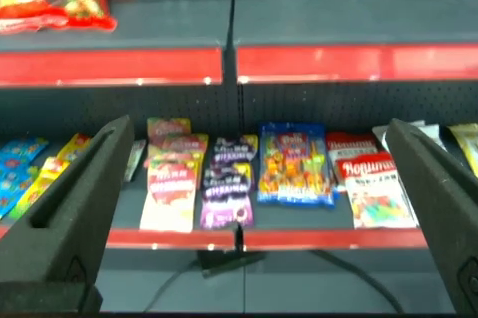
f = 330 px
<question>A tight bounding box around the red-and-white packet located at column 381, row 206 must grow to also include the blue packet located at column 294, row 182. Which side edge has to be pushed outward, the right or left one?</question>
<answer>left</answer>
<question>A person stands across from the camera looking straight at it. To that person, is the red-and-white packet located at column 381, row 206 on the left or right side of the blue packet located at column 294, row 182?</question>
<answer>left</answer>
